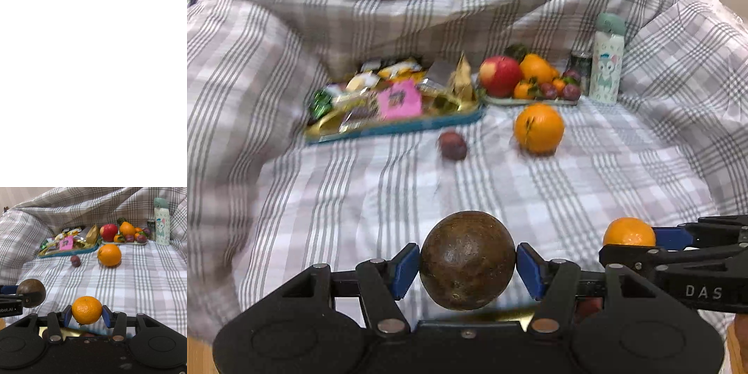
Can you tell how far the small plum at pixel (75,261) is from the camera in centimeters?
35 cm.
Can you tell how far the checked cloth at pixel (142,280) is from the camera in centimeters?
27 cm.
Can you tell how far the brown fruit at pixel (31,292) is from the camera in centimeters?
17 cm.
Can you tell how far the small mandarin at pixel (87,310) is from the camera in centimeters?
13 cm.
